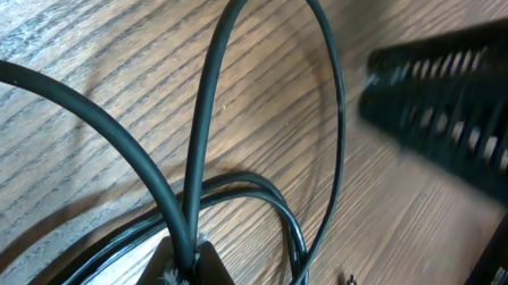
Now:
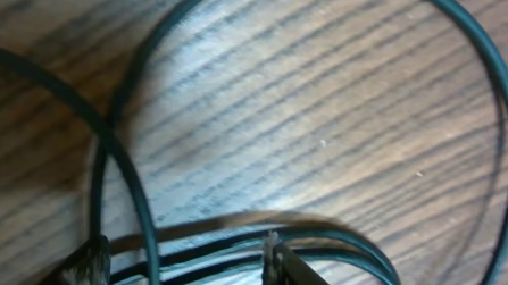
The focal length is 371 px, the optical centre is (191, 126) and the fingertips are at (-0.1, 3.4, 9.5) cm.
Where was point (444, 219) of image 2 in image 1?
[307, 155]
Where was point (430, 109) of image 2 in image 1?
[286, 75]
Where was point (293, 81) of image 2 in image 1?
[188, 68]
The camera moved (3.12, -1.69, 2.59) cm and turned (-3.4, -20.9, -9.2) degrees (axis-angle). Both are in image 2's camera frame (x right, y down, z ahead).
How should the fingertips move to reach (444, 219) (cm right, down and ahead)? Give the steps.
Match in image 1: (307, 155)
Lens distortion: small
Without the rotation = (307, 155) rotated by (3.4, 20.9, 9.2) degrees = (476, 171)
Shift in y = 171 − 219 = -48 px
Pixels from centre = 171 − 126 = 45 px
Depth = (focal length × move down − pixels from centre × move ahead) / shift = (371 × (-1.69) − 45 × 2.59) / (-48) = (-626.99 − 116.55) / (-48) = -743.54 / (-48) = 15.5 cm
Right of the camera = (x − centre x) × depth / focal length = (444 − 191) × 15.5 / 371 = 10.6 cm
Down from the camera = (y − centre y) × depth / focal length = (219 − 126) × 15.5 / 371 = 3.9 cm
From the fingertips = (right, down, depth) − fingertips = (10.6, 3.9, 15.5) − (-0.1, 3.4, 9.5) = (10.7, 0.5, 6.0) cm
Between the fingers? no
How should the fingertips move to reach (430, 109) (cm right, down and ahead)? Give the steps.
Match in image 1: (286, 75)
Lens distortion: small
Without the rotation = (286, 75) rotated by (3.4, 20.9, 9.2) degrees = (466, 72)
Shift in y = 72 − 109 = -37 px
Pixels from centre = 72 − 126 = -54 px
Depth = (focal length × move down − pixels from centre × move ahead) / shift = (371 × (-1.69) − (-54) × 2.59) / (-37) = (-626.99 − (-139.86)) / (-37) = -487.13 / (-37) = 13.2 cm
Right of the camera = (x − centre x) × depth / focal length = (430 − 191) × 13.2 / 371 = 8.5 cm
Down from the camera = (y − centre y) × depth / focal length = (109 − 126) × 13.2 / 371 = -0.6 cm
From the fingertips = (right, down, depth) − fingertips = (8.5, -0.6, 13.2) − (-0.1, 3.4, 9.5) = (8.6, -4.0, 3.7) cm
Between the fingers? no
